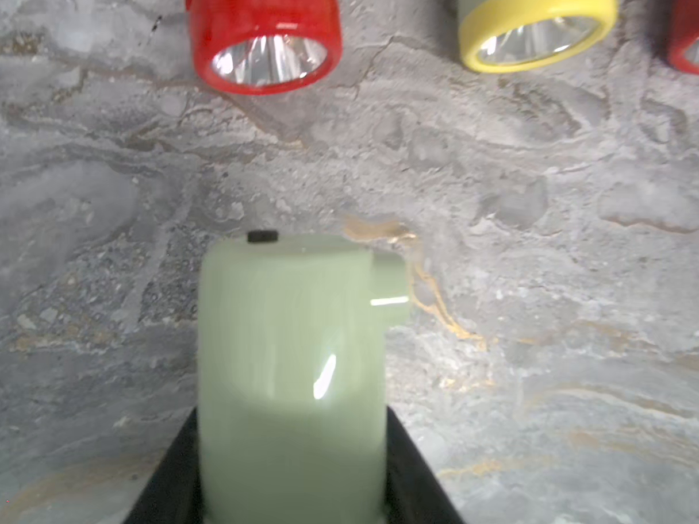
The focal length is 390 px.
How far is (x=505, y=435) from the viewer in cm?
17.2

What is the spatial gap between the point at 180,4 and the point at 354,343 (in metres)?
0.13

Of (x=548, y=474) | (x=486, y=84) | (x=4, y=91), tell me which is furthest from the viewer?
(x=548, y=474)

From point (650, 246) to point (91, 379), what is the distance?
0.23m

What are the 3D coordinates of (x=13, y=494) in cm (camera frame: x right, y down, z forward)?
(-11.0, 7.1, 12.0)

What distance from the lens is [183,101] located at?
126 millimetres

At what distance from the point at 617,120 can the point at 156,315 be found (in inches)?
7.97

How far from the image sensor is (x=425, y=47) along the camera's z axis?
15.0 cm

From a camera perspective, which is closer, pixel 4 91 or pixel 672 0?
pixel 4 91

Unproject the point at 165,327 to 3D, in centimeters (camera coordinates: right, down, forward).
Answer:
(-6.4, 2.1, 12.9)

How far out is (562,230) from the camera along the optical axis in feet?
0.57

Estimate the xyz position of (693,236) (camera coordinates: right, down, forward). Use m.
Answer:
(0.149, -0.013, 0.194)

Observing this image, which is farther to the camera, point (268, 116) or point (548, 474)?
point (548, 474)

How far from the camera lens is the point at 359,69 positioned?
0.465 feet

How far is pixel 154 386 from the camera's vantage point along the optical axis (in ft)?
0.43

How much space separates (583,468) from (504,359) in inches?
2.19

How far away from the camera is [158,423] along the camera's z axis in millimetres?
132

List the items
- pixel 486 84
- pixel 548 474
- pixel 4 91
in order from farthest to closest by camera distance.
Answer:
pixel 548 474, pixel 486 84, pixel 4 91

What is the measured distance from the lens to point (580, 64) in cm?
17.1

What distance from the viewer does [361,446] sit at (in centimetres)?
7.1

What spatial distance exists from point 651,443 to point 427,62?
17.8cm

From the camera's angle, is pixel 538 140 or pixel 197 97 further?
pixel 538 140

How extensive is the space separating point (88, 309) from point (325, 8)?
11.7 cm
